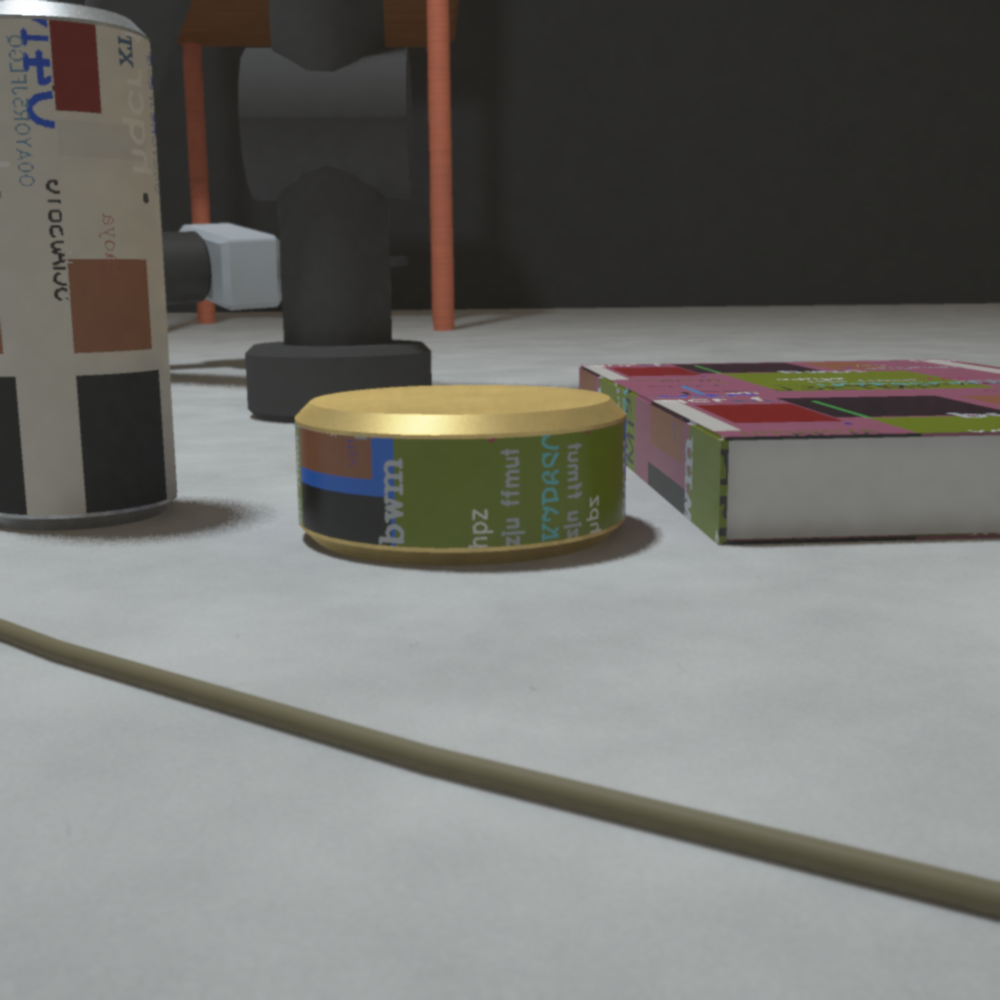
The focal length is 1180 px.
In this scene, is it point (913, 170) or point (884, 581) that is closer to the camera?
point (884, 581)

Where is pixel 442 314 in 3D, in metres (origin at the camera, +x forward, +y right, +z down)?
(1.544, -0.075, -0.243)

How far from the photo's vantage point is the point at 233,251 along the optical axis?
85.6 centimetres

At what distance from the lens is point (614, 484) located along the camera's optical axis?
0.947ft

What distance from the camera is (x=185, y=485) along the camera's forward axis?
384mm

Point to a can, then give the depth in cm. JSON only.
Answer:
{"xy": [461, 472], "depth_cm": 26.4}

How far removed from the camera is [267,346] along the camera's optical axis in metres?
0.559

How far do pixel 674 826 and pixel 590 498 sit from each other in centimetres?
14.7

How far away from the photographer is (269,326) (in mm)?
1761

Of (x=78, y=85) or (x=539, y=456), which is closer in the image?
(x=539, y=456)

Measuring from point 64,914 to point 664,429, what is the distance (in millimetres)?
254

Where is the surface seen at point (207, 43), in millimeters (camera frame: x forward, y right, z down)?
(1825, -454, -708)

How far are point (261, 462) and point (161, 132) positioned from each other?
2.338 metres

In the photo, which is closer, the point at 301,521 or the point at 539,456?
the point at 539,456

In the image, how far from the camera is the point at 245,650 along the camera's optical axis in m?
0.211

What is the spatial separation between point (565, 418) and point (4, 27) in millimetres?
168

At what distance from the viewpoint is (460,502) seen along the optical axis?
0.872 feet

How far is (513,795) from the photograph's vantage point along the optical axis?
0.151 m
